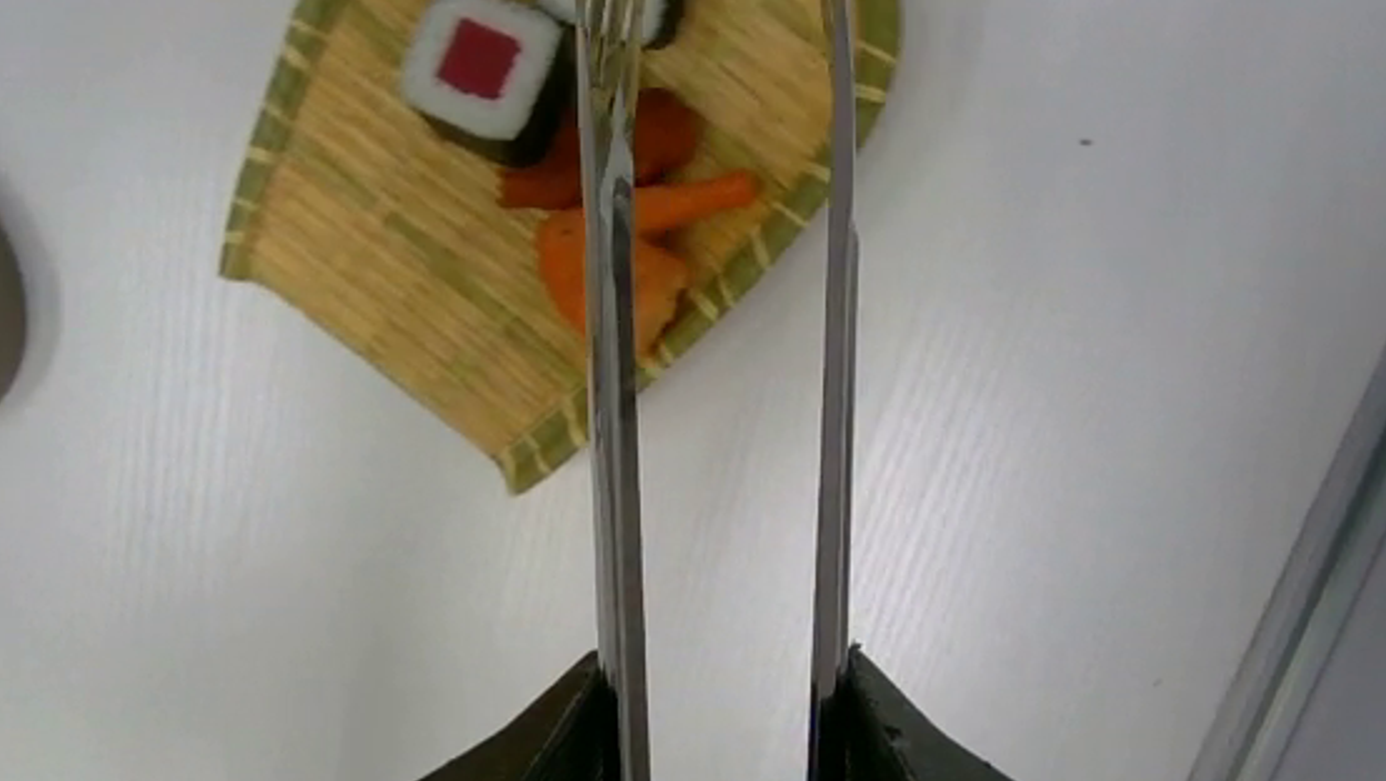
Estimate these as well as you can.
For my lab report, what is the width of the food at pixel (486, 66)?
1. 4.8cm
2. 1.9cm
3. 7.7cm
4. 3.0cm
1

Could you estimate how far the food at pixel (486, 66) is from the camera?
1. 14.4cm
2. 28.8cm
2

